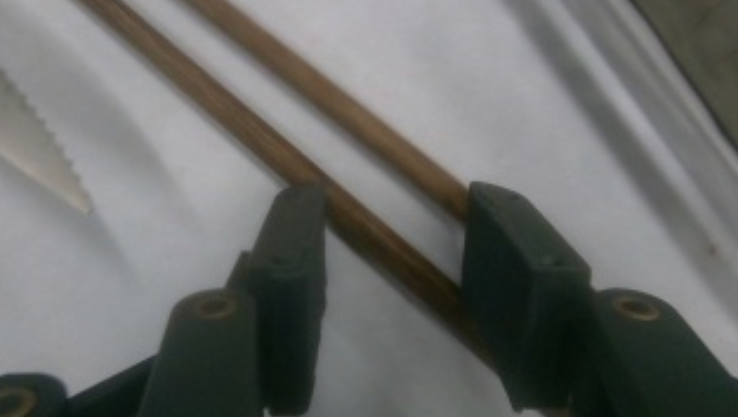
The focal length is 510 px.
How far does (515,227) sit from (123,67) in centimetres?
8.9

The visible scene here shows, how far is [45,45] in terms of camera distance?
0.108 m

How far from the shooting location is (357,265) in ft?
0.366

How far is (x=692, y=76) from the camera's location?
0.392 feet

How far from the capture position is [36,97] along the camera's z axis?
107 millimetres

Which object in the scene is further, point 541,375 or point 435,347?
point 435,347

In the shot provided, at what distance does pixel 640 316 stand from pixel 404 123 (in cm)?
6.6

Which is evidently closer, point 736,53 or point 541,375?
point 541,375

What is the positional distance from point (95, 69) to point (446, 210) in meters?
0.084

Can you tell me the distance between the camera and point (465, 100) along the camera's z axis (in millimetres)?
119

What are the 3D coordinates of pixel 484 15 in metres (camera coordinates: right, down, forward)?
(0.027, -0.046, 0.121)

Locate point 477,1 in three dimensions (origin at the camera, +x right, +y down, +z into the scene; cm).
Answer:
(2.6, -5.0, 12.1)

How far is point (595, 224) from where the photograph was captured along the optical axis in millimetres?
121

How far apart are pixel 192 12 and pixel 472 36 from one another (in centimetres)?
6.5

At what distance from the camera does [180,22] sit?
11.2cm

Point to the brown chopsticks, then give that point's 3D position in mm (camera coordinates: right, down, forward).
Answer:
(241,118), at (-28, -20, 112)

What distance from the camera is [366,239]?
0.109 m
